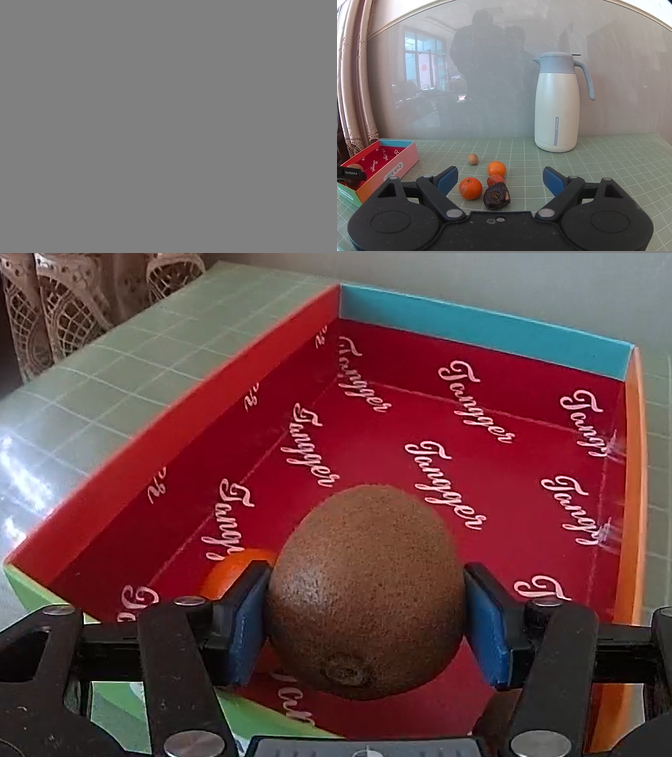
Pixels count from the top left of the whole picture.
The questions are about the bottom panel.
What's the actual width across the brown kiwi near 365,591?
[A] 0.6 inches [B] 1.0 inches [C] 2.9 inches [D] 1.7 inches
D
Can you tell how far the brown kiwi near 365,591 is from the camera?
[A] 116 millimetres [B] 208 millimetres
A
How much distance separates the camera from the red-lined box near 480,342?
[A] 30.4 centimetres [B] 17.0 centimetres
A
